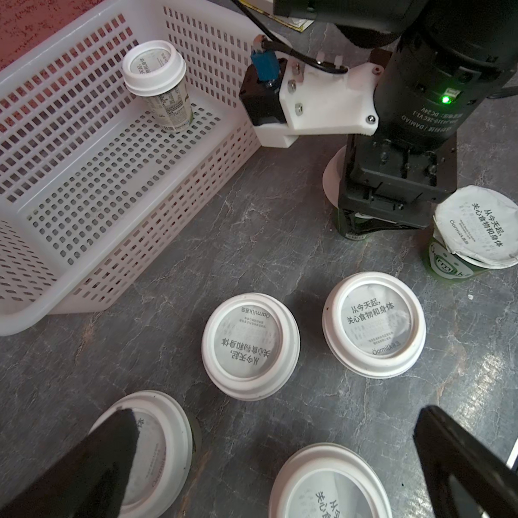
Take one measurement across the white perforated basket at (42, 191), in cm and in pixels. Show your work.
Physical span ≈ 25.7 cm
Opposite edges: (23, 56), (162, 249)
Span in the image = √((162 − 23)² + (249 − 56)²) = 238 px
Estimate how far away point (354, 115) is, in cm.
18.1
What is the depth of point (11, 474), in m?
0.26
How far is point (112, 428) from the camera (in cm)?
8.3
